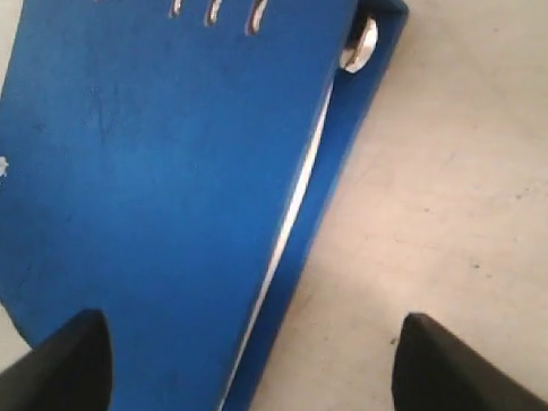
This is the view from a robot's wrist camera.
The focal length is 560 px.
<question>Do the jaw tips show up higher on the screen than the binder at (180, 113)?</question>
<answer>No.</answer>
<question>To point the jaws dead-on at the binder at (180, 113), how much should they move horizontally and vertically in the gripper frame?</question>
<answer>Move 2 centimeters left and 4 centimeters up.</answer>
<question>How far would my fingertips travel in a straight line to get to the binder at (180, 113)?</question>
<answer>The binder at (180, 113) is 8 centimeters away.</answer>
